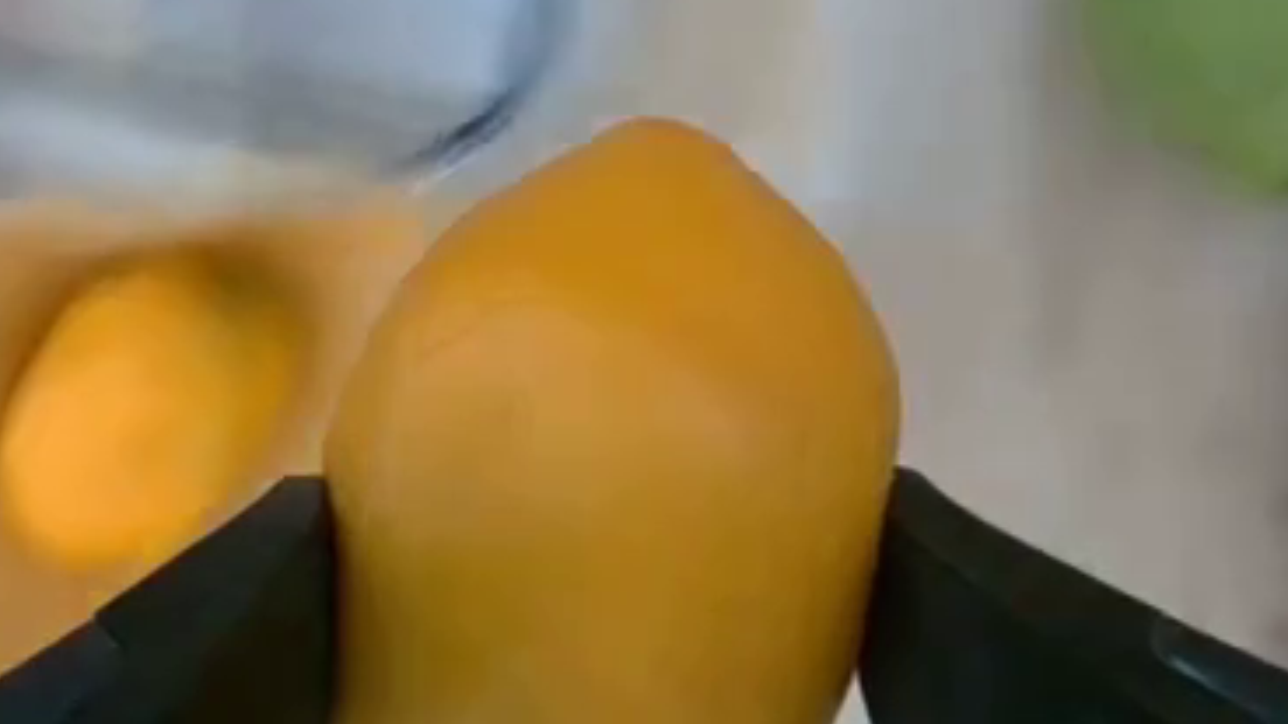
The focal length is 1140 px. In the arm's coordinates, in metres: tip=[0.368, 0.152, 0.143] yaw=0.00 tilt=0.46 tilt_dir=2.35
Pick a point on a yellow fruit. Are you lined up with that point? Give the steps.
Yellow fruit: pixel (614, 424)
Going straight down, the gripper lands at: (594, 533)
Offset right in the picture ≈ 0.008 m
Offset up in the picture ≈ 0.013 m
Picture right, in the arm's axes = (cos(yaw), sin(yaw)) = (cos(0.00), sin(0.00)) = (1.000, 0.000)
Picture up, in the arm's axes = (-sin(yaw), cos(yaw)) = (0.000, 1.000)
Move = offset right · picture right + offset up · picture up = 0.008 · (1.000, 0.000) + 0.013 · (0.000, 1.000) = (0.008, 0.013) m
New position = tip + move = (0.368, 0.152) + (0.008, 0.013) = (0.376, 0.165) m
Length of the move = √(0.008² + 0.013²) = 0.015 m
Lined up (within 0.02 m)? 0.015 < 0.02, so yes
